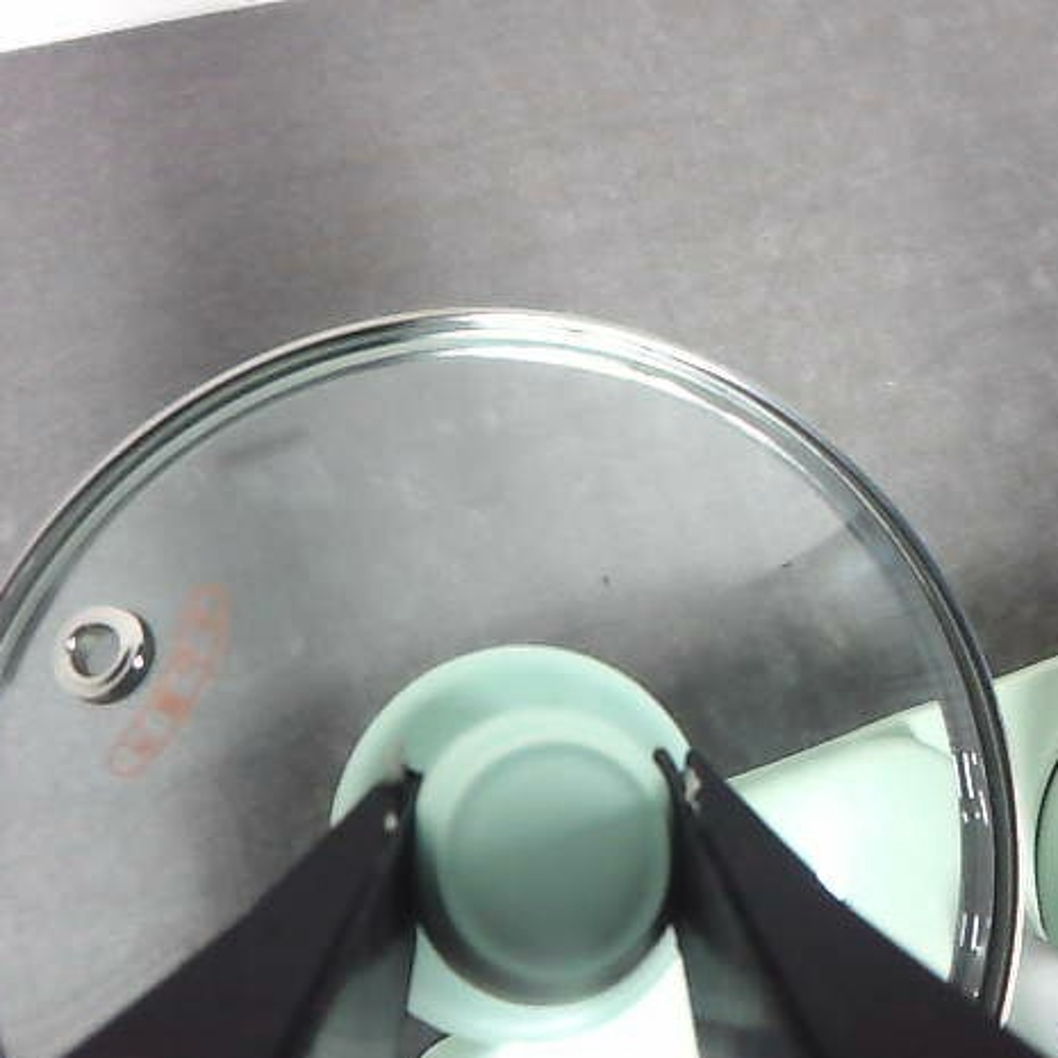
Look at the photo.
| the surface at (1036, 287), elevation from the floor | 0 millimeters |
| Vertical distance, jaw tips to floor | 262 millimeters |
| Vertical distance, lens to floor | 387 millimeters |
